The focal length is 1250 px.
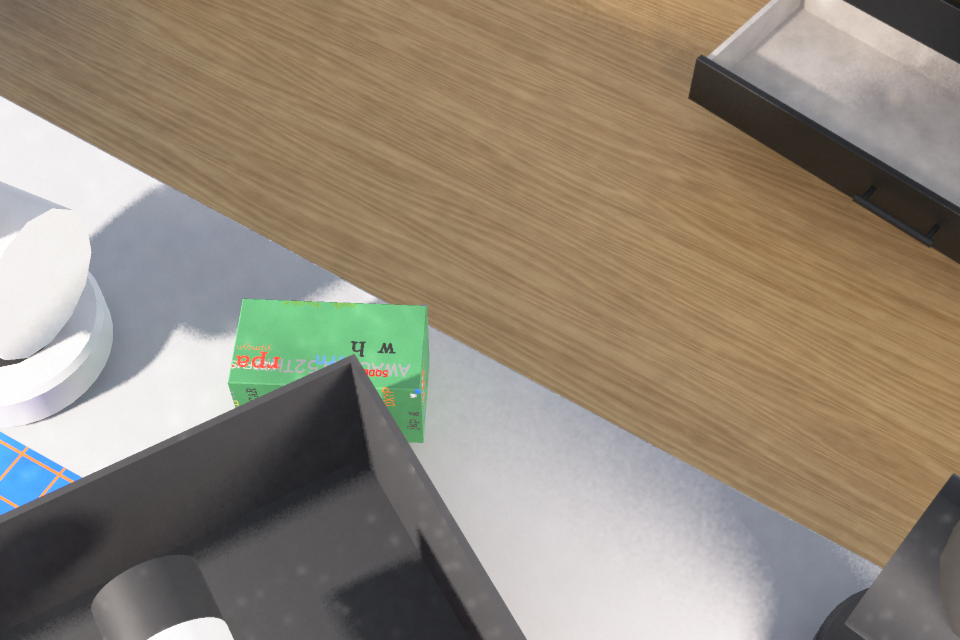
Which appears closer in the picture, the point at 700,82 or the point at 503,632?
the point at 503,632

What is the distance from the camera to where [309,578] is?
2.562 feet

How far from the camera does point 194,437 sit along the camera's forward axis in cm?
70.7

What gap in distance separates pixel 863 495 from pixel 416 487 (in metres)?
0.990

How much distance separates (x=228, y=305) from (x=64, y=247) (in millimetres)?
144

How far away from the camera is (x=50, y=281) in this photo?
78.6 cm

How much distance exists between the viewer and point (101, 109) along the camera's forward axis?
6.241ft

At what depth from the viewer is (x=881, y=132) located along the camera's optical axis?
5.746 feet

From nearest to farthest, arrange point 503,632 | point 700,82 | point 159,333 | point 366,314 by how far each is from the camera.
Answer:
point 503,632, point 366,314, point 159,333, point 700,82

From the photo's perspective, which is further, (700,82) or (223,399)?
(700,82)

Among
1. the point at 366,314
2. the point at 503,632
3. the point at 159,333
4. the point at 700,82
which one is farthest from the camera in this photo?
the point at 700,82

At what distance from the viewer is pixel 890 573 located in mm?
598

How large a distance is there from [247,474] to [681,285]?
1057 mm

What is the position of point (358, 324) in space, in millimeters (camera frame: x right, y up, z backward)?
(-79, -3, -809)

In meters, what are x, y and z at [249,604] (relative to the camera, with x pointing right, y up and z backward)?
(-0.142, -0.175, -0.771)

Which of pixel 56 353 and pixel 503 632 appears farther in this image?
pixel 56 353

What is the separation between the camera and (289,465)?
78.7 cm

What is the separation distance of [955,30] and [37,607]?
4.602ft

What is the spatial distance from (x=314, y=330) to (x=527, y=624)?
0.229 meters

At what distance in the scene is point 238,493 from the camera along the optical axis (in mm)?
780

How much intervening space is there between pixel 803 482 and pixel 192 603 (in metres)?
1.065

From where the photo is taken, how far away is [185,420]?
2.779ft

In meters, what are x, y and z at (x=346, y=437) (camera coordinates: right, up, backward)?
(-0.085, -0.075, -0.797)
